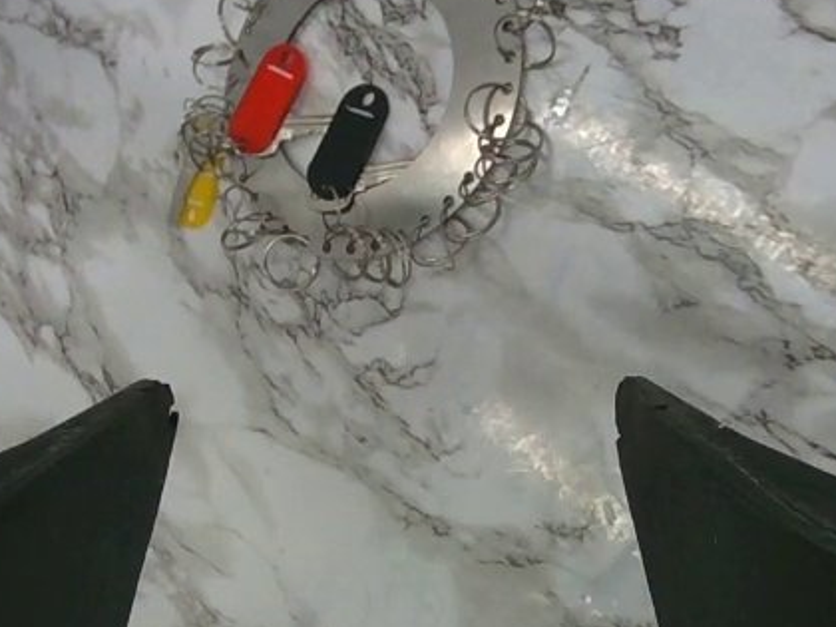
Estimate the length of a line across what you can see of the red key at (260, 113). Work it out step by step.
Real span ≈ 4.9 cm
Endpoints: (241, 150), (296, 47)
Span in pixels = √((296 - 241)² + (150 - 47)²) = 117 px
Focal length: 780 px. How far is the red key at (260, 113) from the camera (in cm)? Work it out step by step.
Distance = focal length × real span / span in pixels = 780 × 4.9 / 117 = 32.7 cm
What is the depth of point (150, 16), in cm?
37.8
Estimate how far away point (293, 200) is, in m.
0.32
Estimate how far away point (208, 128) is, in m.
0.35
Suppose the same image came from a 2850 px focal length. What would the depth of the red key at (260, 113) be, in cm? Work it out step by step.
Distance = focal length × real span / span in pixels = 2850 × 4.9 / 117 = 119.4 cm
